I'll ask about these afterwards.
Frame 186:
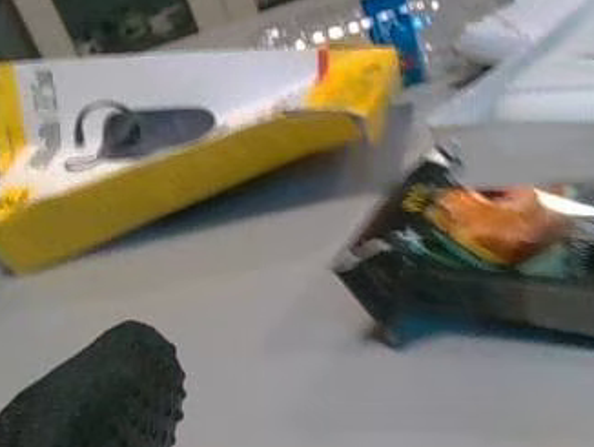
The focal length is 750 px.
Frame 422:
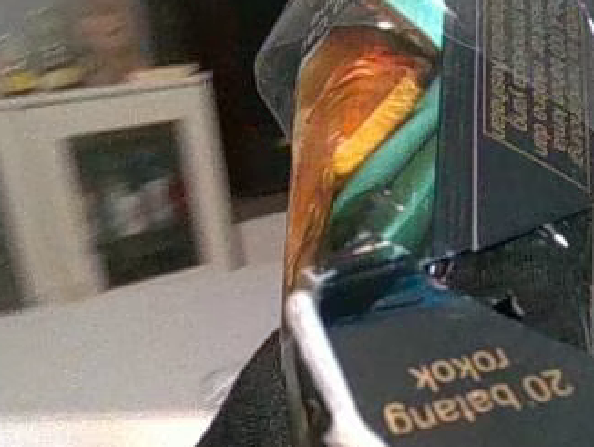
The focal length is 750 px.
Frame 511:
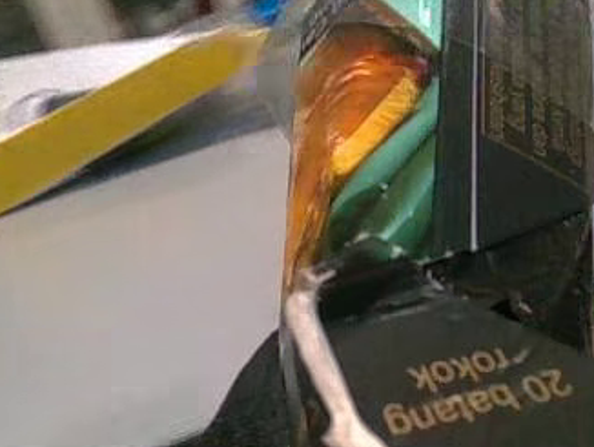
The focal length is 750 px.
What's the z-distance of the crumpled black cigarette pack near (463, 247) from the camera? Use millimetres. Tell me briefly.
It's about 72 mm away.
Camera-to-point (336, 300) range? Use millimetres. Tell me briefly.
Maybe 66 mm.
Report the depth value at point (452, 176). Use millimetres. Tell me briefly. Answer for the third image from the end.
Its depth is about 236 mm.
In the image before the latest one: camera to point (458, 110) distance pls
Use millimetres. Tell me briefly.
It's roughly 77 mm from the lens.
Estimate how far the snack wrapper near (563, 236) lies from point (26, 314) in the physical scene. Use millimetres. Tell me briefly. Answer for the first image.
I'd say 211 mm.
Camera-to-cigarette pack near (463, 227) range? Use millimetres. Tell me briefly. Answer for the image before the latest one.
Around 70 mm.
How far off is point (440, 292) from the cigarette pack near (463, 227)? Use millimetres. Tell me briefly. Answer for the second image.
Close to 8 mm.
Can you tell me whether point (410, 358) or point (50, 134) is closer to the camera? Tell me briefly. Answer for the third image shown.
Point (410, 358), I think.
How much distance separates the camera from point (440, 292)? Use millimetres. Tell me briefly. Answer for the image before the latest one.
About 65 mm from the camera.
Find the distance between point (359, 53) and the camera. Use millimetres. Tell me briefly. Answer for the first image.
349 mm, roughly.
